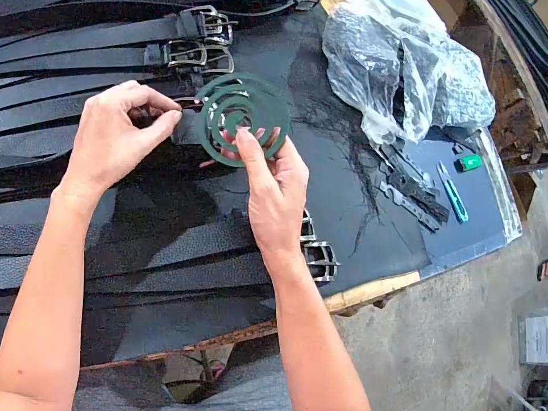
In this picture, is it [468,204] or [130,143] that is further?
[468,204]

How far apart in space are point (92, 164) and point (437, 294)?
1575 mm

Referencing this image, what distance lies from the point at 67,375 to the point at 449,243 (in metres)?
0.540

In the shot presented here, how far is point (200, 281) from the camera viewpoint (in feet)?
1.131

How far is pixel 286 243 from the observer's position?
309mm

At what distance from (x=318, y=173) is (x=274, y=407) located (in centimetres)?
30.9

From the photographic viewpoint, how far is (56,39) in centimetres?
34.2

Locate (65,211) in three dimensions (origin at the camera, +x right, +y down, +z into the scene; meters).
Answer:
(-0.164, 0.003, 0.243)

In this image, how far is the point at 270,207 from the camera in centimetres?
30.1

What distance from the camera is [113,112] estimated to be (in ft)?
0.863

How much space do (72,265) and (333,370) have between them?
0.262 meters

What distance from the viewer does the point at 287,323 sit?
0.322 meters

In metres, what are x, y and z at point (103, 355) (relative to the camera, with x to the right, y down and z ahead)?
(-0.166, 0.152, 0.297)

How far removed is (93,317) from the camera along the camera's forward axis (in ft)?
0.988

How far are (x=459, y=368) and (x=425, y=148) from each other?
139.3cm

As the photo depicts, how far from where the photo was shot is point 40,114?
0.333m

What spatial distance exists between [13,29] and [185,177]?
12.09 inches

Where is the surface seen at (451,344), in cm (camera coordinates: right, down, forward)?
(87.7, 60.3, 140.8)

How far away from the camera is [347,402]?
0.310 meters
